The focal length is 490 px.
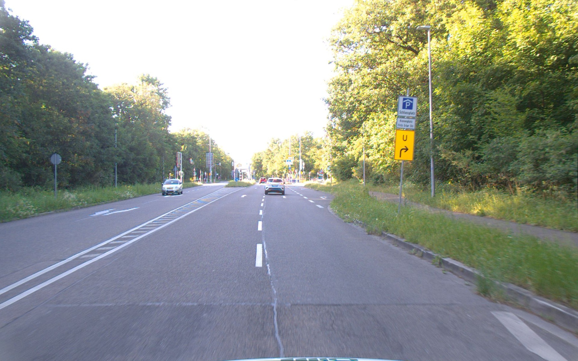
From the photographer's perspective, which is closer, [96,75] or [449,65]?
[449,65]

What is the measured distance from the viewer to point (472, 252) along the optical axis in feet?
26.1

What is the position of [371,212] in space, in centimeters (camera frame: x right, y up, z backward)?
(260, -111, -1634)

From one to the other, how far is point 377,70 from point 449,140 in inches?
397

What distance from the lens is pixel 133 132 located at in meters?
72.3

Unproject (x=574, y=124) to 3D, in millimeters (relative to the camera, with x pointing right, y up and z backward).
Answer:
(10190, 1822, -17631)

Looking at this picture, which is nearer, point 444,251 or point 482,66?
point 444,251

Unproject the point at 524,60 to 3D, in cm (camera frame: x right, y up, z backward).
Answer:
(1032, 498, -2175)

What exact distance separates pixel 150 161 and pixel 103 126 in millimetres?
22261

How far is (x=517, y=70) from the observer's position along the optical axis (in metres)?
21.7

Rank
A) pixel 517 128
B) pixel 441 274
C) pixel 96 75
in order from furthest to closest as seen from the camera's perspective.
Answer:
pixel 96 75
pixel 517 128
pixel 441 274

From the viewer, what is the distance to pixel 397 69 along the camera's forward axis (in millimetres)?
32050

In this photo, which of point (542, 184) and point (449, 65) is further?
point (449, 65)

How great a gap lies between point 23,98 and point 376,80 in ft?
97.1

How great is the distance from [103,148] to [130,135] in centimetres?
1205

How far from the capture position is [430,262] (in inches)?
361

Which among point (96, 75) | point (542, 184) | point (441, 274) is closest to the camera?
point (441, 274)

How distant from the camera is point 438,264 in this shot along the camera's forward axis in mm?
8991

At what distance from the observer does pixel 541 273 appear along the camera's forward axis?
613 centimetres

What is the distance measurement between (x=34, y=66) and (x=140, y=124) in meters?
31.8

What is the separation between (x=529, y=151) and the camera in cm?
1647

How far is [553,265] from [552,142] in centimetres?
1060

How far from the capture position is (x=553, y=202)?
14.9m
